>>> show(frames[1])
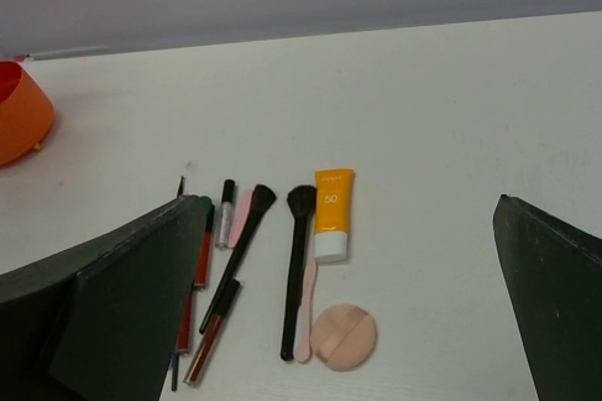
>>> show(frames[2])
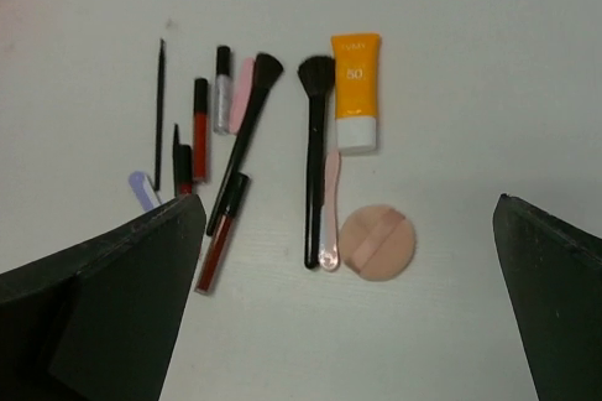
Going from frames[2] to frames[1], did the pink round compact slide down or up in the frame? down
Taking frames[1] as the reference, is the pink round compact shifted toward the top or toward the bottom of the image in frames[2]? toward the top
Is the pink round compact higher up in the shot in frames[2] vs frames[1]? yes
